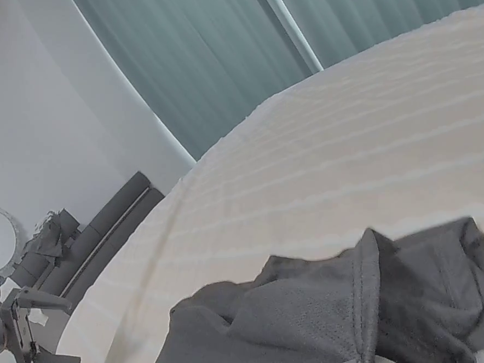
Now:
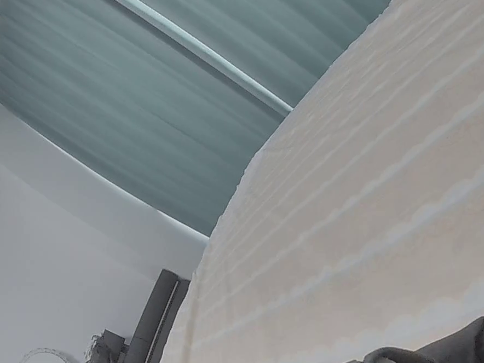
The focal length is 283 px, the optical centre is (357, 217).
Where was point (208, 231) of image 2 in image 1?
[199, 150]
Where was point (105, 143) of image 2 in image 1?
[131, 31]
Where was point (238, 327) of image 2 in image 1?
[239, 220]
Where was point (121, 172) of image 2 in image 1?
[135, 65]
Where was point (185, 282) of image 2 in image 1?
[155, 191]
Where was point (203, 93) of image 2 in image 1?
[246, 21]
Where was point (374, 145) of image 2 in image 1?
[409, 117]
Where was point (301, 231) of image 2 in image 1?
[325, 160]
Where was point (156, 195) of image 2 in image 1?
[159, 99]
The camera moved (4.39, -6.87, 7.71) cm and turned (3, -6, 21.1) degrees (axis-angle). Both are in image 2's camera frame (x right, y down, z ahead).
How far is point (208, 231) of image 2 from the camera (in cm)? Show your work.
Same point in image 1: (199, 150)
Lens distortion: too large to triangulate
Depth by eye ~ 238.9 cm
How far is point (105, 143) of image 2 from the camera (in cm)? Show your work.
Same point in image 1: (131, 31)
Lens distortion: too large to triangulate
Depth by eye ~ 170.2 cm
